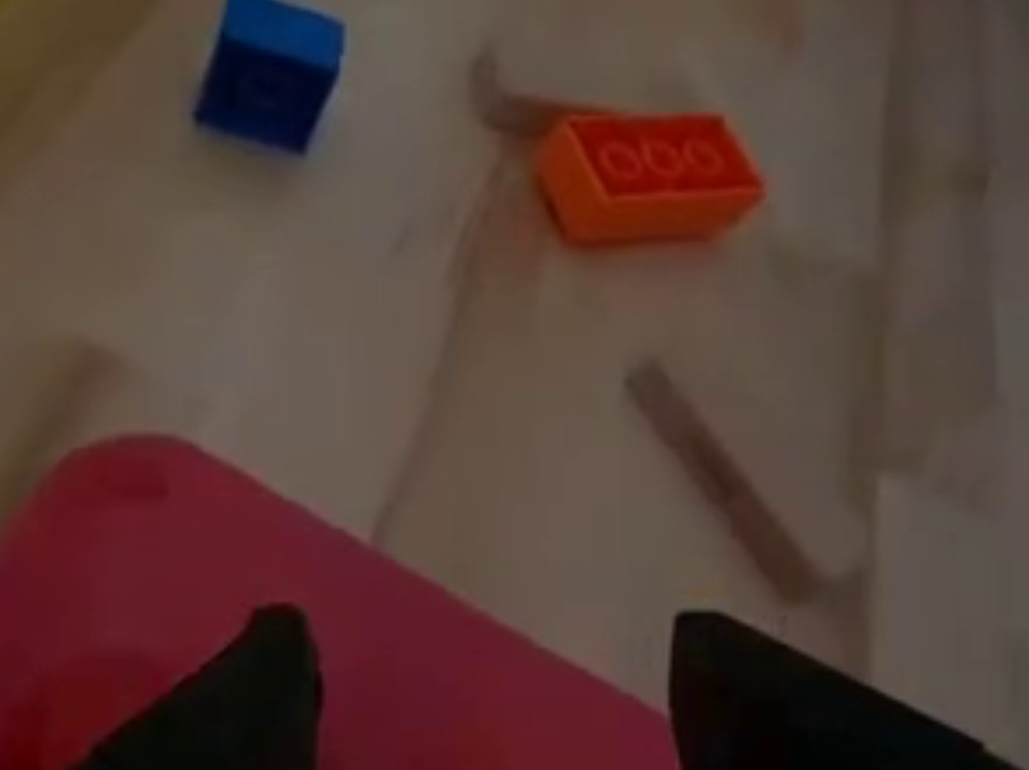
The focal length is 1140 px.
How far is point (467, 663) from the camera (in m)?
0.20
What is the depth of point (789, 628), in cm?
29.9
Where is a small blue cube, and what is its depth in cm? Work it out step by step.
Position in the image: (274, 64)
Edge pixels: (252, 136), (291, 6)
Span in the image = √((291 − 252)² + (136 − 6)²) = 136 px
Actual span ≈ 3.5 cm
Depth = focal length × actual span ÷ span in the image = 1140 × 3.5 ÷ 136 = 29.3 cm
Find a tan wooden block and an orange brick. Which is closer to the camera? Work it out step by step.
Tan wooden block: at (796, 526), depth ≈ 30.0 cm
Orange brick: at (649, 180), depth ≈ 33.5 cm
Comparison: 30.0 < 33.5
Closer: tan wooden block
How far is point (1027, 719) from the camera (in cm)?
31.5
